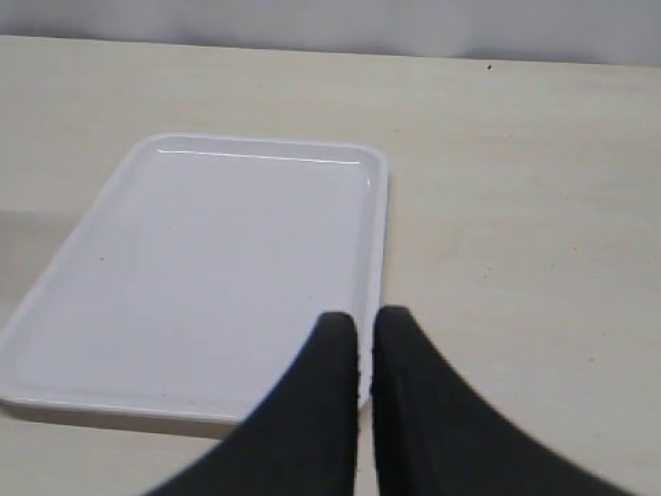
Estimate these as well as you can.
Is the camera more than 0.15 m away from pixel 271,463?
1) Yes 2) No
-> 2)
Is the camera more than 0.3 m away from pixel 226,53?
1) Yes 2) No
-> 1)
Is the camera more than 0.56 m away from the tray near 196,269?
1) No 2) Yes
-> 1)
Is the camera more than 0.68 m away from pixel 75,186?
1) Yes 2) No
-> 2)
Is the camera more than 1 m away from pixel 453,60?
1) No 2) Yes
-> 1)
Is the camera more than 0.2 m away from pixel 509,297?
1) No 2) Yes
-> 2)
